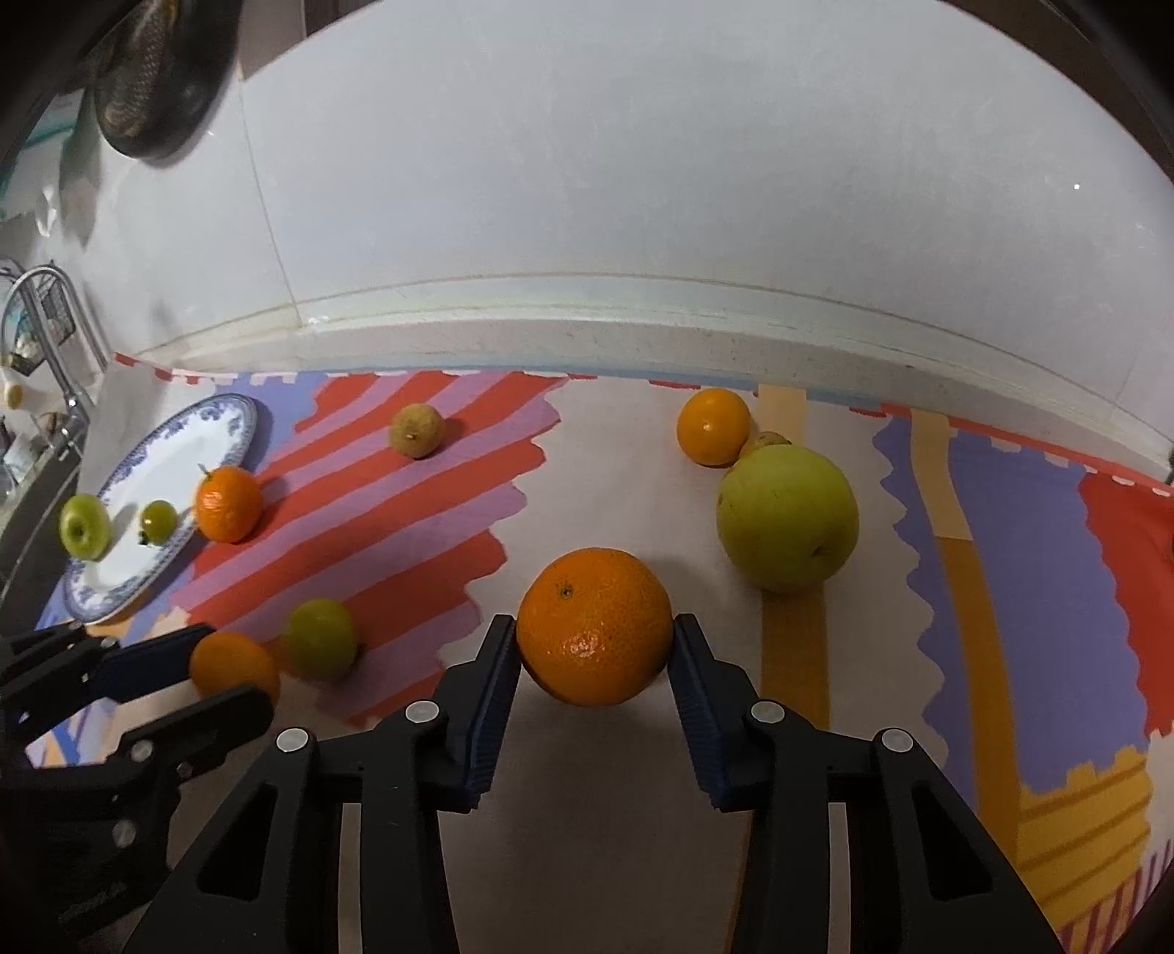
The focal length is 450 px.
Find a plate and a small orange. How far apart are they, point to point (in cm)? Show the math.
Plate: at (210, 435), depth ≈ 24.8 cm
Small orange: at (596, 614), depth ≈ 10.2 cm
Offset across the image ≈ 30.1 cm
Depth offset = 24.8 - 10.2 = 14.6 cm
Total distance = √(offset across the image² + depth offset²) = √(30.1² + 14.6²) = 33.5 cm
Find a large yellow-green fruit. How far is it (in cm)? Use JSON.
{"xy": [789, 518], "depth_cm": 12.7}
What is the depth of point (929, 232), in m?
0.140
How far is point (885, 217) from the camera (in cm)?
14.4
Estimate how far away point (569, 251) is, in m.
0.202
